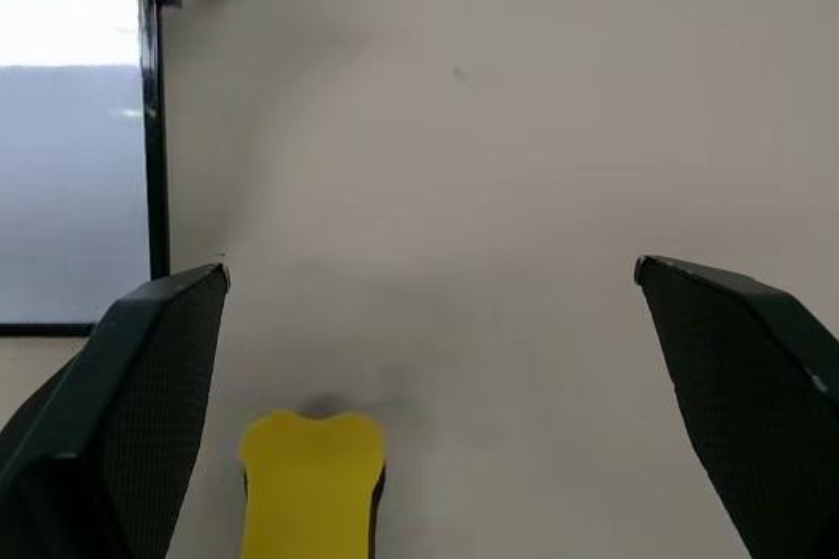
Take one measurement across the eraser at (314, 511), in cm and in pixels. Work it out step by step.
Real size ≈ 3.1 cm
Edges: (245, 509), (377, 514)
Size in pixels = √((377 - 245)² + (514 - 509)²) = 132 px
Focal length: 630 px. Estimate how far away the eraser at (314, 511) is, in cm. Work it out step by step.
Distance = focal length × real size / size in pixels = 630 × 3.1 / 132 = 14.8 cm
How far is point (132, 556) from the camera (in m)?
0.07
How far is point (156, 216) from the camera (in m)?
0.17
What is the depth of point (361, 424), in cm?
15.5
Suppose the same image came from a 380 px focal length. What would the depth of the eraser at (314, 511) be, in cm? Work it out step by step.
Distance = focal length × real size / size in pixels = 380 × 3.1 / 132 = 8.9 cm
